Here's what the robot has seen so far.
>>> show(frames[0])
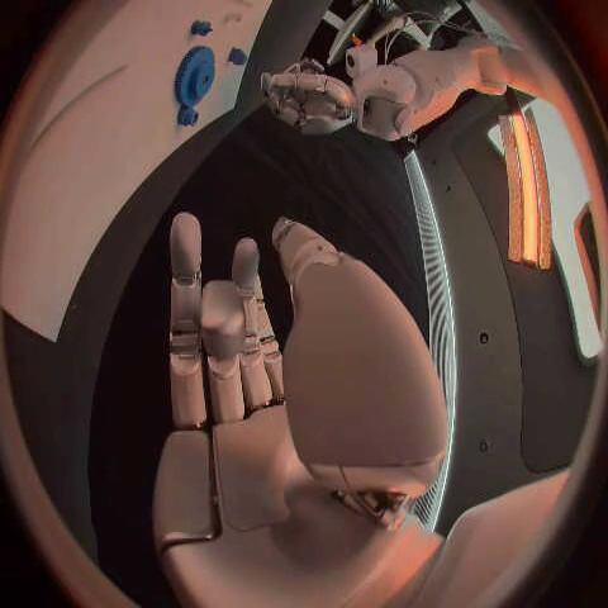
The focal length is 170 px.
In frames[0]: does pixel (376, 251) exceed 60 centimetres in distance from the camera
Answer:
yep
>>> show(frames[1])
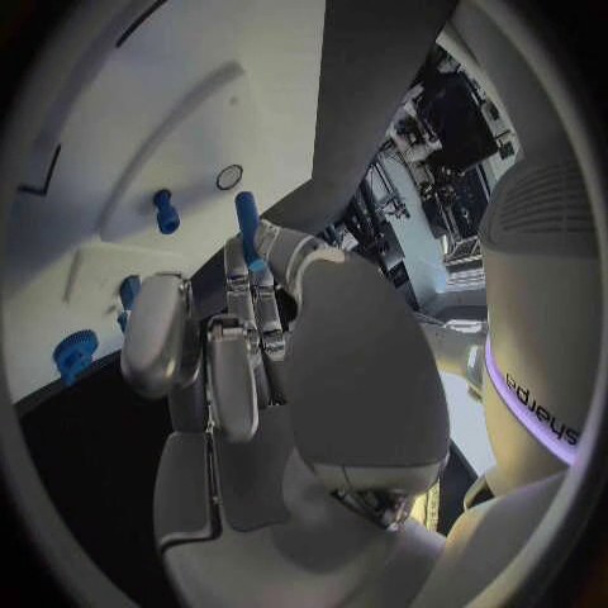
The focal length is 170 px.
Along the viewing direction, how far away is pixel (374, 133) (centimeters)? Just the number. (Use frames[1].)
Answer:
17.6
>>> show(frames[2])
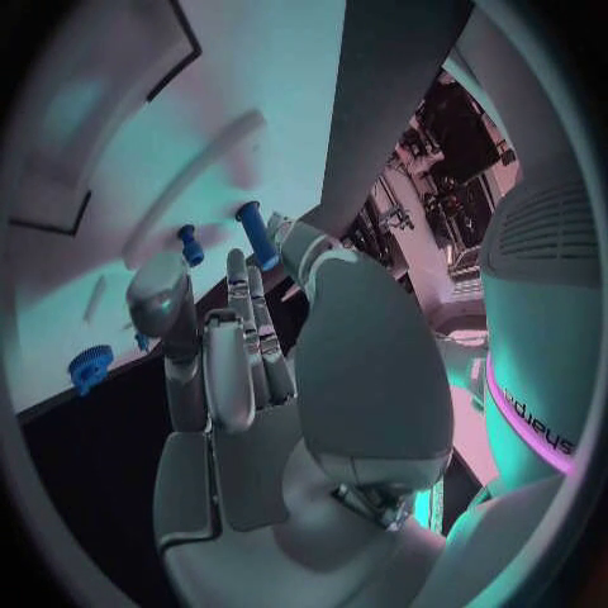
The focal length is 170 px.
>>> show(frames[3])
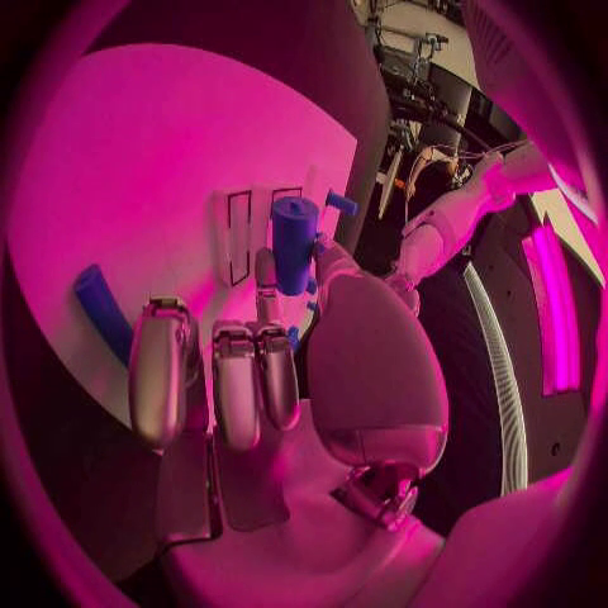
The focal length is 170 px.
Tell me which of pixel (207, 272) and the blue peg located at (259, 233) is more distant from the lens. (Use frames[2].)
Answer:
pixel (207, 272)
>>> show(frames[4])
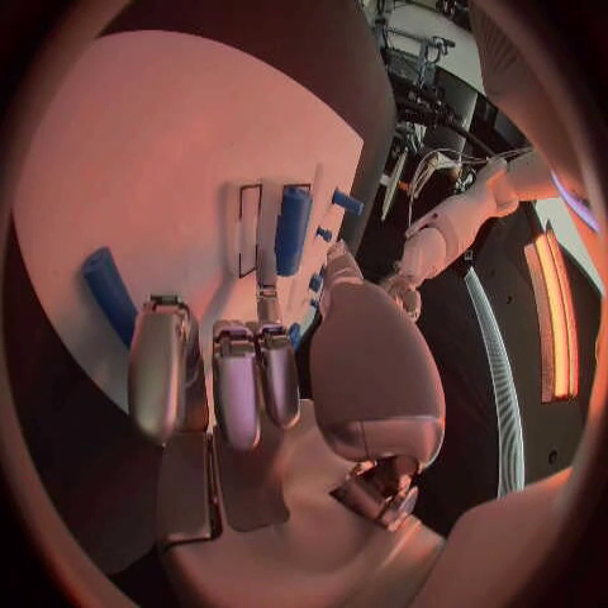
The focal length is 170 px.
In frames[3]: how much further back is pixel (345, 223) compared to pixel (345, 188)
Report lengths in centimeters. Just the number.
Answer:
13.1
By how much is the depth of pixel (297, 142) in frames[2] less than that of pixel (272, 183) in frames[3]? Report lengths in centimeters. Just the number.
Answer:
2.7
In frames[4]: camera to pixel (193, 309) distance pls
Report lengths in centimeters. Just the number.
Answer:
10.8
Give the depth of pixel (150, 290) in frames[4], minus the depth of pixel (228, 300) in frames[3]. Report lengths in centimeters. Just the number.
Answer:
-6.6
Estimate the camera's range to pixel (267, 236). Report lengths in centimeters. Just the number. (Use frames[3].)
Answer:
13.2
